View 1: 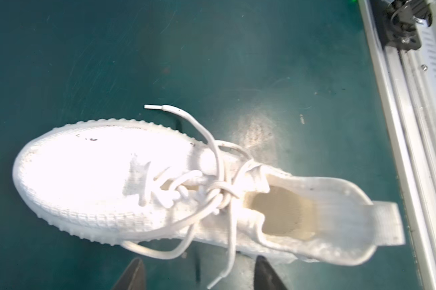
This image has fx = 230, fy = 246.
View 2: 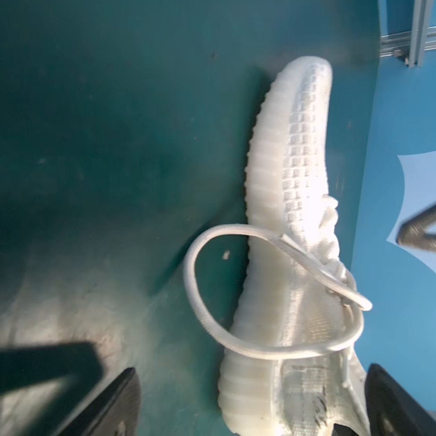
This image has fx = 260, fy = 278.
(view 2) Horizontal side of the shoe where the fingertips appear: left
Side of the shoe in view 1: left.
